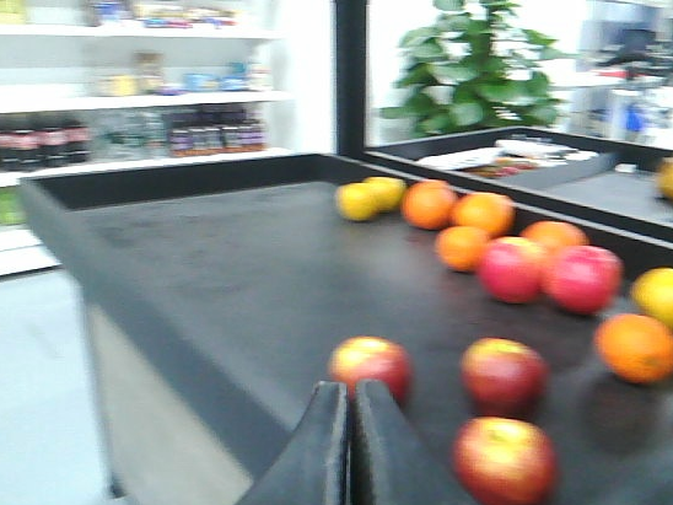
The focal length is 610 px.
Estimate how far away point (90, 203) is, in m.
1.25
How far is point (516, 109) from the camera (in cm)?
279.3
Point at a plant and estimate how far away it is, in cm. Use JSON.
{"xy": [474, 76], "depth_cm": 271.4}
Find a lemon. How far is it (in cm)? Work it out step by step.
Location: (356, 197)
Endpoints: (335, 202), (377, 202)
Size in pixels = 377 - 335 = 42 px
Real size ≈ 8.4 cm
Depth = focal length × real size / size in pixels = 610 × 8.4 / 42 = 122.0 cm
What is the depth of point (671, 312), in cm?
75.9
